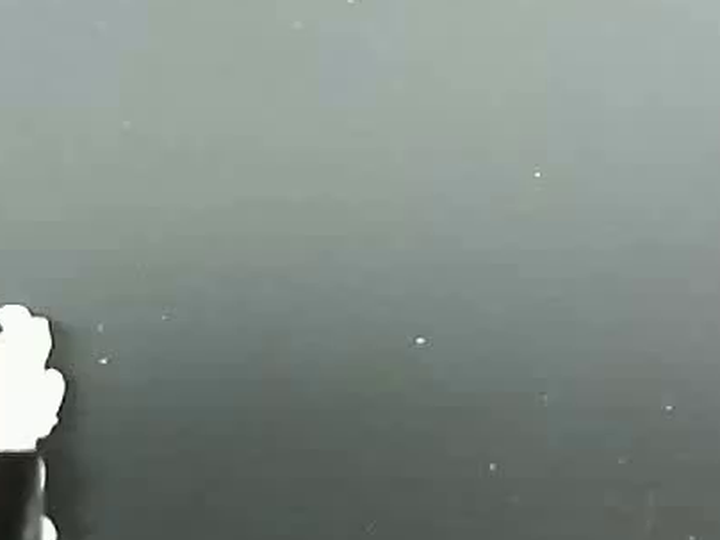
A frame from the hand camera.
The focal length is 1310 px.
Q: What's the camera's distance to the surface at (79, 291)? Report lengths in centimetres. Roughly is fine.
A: Estimated at 48 centimetres.
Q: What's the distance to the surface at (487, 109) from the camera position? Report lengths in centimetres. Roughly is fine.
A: It's about 49 centimetres away.
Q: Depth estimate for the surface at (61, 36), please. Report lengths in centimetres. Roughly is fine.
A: Depth: 46 centimetres.
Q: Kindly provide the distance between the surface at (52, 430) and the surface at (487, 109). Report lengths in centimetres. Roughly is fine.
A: Estimated: 20 centimetres.
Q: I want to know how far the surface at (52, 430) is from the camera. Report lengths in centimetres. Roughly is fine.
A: Roughly 49 centimetres from the viewpoint.
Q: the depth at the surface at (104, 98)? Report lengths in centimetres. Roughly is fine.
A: Close to 47 centimetres.
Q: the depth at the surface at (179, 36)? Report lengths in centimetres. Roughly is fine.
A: It's roughly 47 centimetres from the lens.
